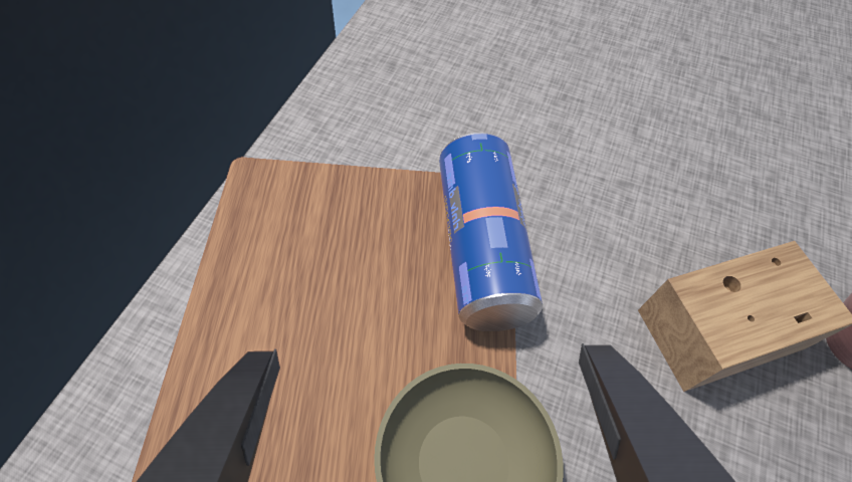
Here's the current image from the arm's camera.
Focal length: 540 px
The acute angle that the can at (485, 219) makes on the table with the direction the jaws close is 86 degrees.
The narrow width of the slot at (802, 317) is 4 millimetres.
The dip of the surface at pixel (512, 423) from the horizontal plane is 33 degrees.
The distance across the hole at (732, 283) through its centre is 11 millimetres.
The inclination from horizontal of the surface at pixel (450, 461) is 0 degrees.
